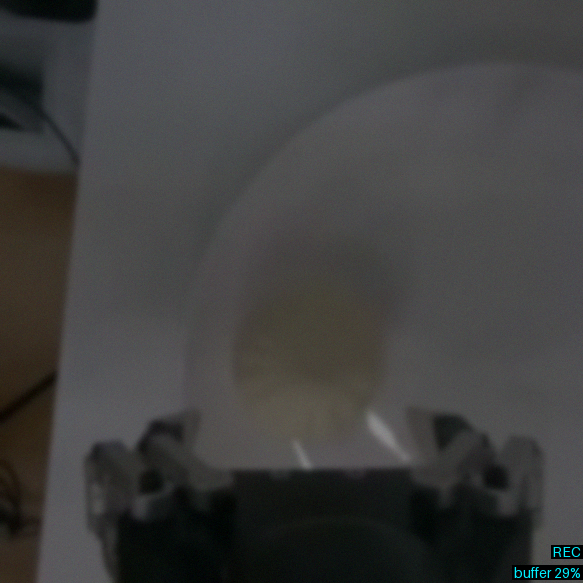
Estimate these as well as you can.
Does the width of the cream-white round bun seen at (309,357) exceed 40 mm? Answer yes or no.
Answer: yes
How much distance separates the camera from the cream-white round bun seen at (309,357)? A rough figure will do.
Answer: 280 mm
